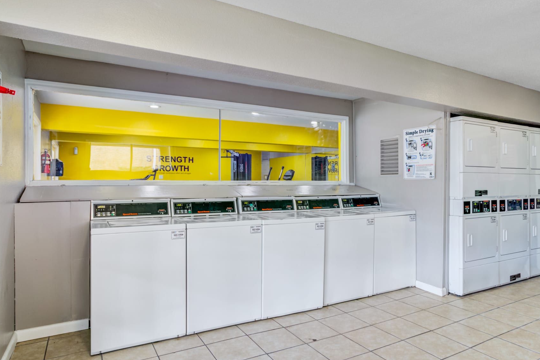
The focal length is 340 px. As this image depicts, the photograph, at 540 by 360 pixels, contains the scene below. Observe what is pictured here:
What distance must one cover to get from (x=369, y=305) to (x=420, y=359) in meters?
1.09

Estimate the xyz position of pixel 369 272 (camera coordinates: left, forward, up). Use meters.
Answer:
(-1.15, 3.82, -1.07)

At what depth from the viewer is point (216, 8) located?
232 cm

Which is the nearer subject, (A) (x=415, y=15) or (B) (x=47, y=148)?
(A) (x=415, y=15)

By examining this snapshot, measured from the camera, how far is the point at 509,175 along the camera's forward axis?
422 cm

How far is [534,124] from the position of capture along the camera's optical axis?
4.66 m

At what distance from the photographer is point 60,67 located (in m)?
3.30

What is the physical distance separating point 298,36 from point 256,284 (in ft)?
7.23

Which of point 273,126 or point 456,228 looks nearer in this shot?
point 456,228

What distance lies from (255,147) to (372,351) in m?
2.98

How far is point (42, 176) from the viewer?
3.40m

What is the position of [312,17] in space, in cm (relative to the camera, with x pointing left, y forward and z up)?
(-33, 250, 123)

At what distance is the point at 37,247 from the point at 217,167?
1947mm

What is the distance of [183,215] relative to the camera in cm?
341

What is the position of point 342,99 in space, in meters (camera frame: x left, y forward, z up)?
(-1.09, 4.95, 1.20)

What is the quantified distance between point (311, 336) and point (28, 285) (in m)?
2.45

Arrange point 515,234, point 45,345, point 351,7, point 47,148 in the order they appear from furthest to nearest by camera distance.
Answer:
point 515,234 → point 47,148 → point 45,345 → point 351,7

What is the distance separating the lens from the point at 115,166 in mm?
3895

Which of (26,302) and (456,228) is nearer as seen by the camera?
(26,302)

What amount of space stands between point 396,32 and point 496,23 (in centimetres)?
74

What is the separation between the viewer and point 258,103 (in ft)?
14.0

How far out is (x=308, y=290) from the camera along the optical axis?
11.2ft

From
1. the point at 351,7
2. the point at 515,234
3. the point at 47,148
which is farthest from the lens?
the point at 515,234
